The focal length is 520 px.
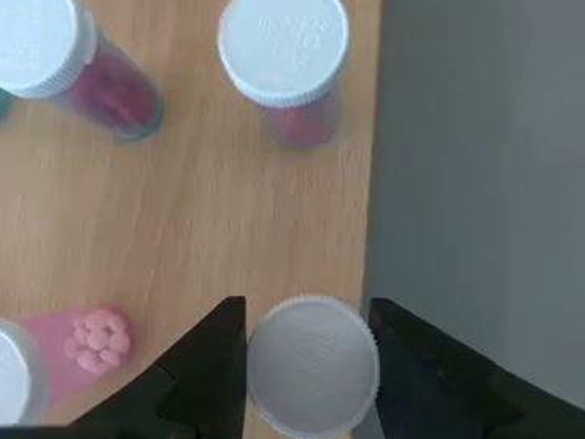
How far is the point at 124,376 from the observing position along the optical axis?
0.165 meters

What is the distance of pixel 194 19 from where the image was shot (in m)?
0.173

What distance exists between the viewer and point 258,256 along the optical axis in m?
0.164

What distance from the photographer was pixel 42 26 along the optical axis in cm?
10.7

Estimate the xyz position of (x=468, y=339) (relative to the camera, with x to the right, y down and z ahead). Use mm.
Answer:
(66, 46, 198)

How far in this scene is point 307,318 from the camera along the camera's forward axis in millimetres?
96

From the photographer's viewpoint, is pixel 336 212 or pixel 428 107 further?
pixel 428 107

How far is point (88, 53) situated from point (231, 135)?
6.1 cm

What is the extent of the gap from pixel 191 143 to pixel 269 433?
0.315ft

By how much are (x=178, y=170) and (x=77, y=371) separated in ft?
0.230

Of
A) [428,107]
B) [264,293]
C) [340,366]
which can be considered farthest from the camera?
[428,107]

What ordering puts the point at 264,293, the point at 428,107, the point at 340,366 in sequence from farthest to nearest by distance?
1. the point at 428,107
2. the point at 264,293
3. the point at 340,366

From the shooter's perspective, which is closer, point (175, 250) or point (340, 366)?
point (340, 366)

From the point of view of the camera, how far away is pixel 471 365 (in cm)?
7.5

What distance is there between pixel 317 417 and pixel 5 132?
0.150 meters

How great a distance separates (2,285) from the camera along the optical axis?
0.171m

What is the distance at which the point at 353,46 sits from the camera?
0.167 m

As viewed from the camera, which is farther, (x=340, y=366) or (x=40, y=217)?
(x=40, y=217)

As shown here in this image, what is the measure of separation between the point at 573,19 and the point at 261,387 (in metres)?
0.192

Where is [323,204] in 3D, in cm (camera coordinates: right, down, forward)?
(0.9, -0.5, 16.4)

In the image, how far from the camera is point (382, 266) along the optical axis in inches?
8.00

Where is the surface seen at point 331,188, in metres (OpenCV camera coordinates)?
(0.012, -0.010, 0.164)

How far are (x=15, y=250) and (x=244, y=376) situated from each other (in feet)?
0.388
